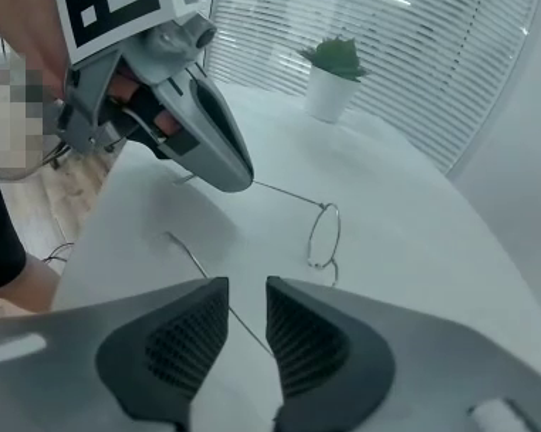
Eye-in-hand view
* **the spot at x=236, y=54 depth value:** 76.0 centimeters
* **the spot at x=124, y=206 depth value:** 16.6 centimeters
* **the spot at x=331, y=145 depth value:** 36.3 centimeters
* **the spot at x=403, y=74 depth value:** 52.5 centimeters
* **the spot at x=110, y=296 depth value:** 12.1 centimeters
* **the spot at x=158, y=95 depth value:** 9.8 centimeters
